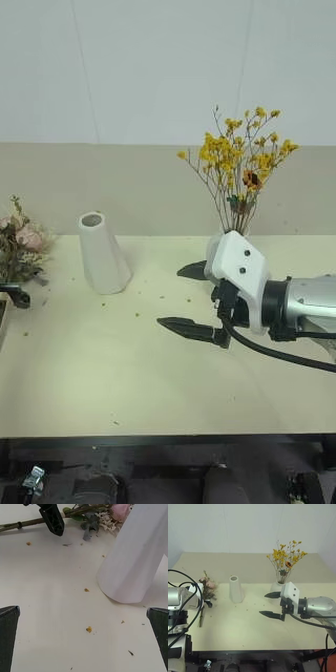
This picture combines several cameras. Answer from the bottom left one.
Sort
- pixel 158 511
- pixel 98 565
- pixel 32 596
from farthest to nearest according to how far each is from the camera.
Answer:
pixel 98 565 > pixel 32 596 > pixel 158 511

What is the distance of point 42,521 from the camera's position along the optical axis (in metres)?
0.390

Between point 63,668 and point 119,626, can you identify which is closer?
point 63,668

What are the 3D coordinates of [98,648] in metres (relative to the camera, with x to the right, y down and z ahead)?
(0.017, 0.073, 0.257)

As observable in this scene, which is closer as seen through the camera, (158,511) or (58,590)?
(158,511)

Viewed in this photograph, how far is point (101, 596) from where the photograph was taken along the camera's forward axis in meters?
0.316

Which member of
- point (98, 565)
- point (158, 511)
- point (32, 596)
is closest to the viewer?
point (158, 511)

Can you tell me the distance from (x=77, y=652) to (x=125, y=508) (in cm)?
28.6

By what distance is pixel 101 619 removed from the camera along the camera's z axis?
0.289 meters

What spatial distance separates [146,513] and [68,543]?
0.561 feet

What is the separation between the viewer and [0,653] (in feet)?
0.246

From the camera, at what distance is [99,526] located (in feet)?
1.420

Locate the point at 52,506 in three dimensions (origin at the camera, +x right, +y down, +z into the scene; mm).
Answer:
(-49, -128, 333)

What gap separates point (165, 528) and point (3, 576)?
21.5cm

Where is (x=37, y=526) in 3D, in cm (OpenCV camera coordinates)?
(-8.7, -11.5, 39.3)

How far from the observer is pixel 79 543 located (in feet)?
1.272

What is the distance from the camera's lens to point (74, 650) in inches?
9.78

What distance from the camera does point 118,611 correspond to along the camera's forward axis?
0.997 ft

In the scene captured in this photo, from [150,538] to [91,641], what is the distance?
0.450ft

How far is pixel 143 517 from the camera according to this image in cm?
23.9

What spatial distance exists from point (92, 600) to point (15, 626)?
0.214 metres

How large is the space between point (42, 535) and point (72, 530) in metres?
0.061

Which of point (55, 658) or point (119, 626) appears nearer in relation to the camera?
point (55, 658)
